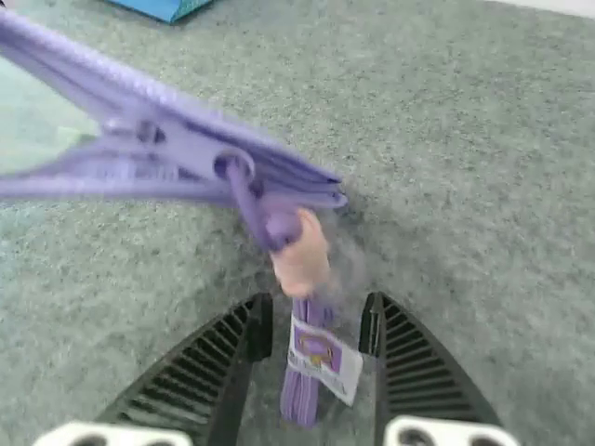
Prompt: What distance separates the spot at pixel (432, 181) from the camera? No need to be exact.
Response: 11 inches

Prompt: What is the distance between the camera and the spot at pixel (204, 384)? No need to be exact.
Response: 3 inches

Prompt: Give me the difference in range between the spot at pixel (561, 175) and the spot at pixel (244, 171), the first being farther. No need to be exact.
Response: 6 inches

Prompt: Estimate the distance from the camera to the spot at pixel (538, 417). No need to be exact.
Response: 7 inches

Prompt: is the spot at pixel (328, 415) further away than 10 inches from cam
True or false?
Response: false

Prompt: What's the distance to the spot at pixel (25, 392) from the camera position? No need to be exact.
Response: 9 inches

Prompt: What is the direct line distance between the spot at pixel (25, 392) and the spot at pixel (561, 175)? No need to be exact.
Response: 13 inches

